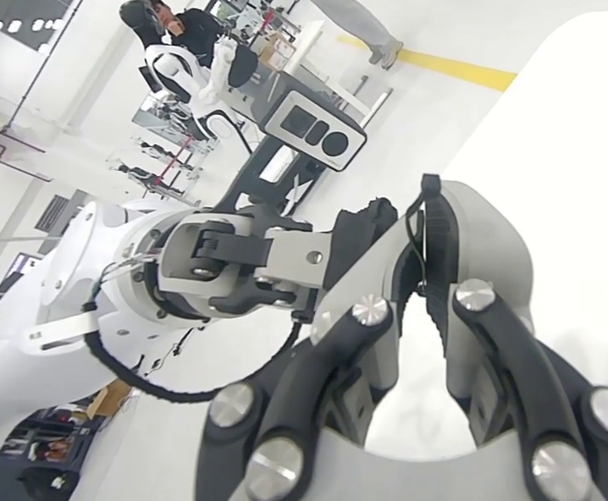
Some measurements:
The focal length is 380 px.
### Distance from camera: which is greater, the surface at (490, 183) or the surface at (77, 18)?
(A) the surface at (77, 18)
(B) the surface at (490, 183)
A

### What's the depth to the surface at (479, 74)?
(A) 1.7 metres
(B) 3.6 metres
A

### How far apart are the surface at (490, 183) and the surface at (77, 18) in real space, point to point?
(A) 12.5 metres
(B) 6.8 metres
B

### Which object lies further away from the lens, the surface at (99, 151) or the surface at (183, 437)?
(A) the surface at (99, 151)
(B) the surface at (183, 437)
A

### Which one is farther, camera-wise: the surface at (54, 471) or the surface at (463, 1)?
(A) the surface at (54, 471)
(B) the surface at (463, 1)
A

